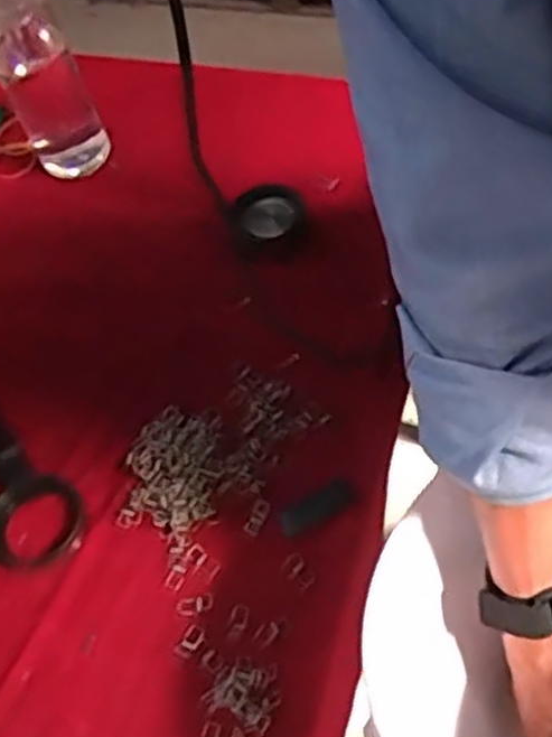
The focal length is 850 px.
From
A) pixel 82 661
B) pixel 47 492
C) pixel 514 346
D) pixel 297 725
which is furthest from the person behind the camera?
pixel 47 492

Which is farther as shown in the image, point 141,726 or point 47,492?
point 47,492

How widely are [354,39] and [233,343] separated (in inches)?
16.93

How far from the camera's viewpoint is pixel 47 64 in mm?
745

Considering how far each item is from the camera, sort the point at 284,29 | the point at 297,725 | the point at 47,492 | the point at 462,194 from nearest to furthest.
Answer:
1. the point at 462,194
2. the point at 297,725
3. the point at 47,492
4. the point at 284,29

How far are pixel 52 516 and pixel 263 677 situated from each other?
212mm

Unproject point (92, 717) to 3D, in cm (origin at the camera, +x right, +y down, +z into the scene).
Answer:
(-12.2, 23.3, 57.1)

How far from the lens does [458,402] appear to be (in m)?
0.38

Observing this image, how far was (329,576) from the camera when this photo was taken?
0.59 m

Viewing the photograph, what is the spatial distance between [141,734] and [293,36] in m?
1.60

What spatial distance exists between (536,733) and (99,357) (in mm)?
459

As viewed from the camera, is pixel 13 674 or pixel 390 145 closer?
pixel 390 145

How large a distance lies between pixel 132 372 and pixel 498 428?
0.43 meters

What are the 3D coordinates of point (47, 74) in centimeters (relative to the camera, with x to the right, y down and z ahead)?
(-19.6, -25.3, 75.5)

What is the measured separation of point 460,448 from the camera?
0.38 meters

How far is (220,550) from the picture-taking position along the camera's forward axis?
2.014ft

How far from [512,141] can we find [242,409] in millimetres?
416

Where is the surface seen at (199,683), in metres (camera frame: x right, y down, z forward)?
(-0.050, 0.211, 0.568)

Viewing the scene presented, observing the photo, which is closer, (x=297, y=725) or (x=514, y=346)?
(x=514, y=346)

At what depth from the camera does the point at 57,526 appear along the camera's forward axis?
2.156ft

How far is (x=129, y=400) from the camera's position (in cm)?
72.2

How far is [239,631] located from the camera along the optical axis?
0.58 metres

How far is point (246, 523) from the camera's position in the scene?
620 millimetres
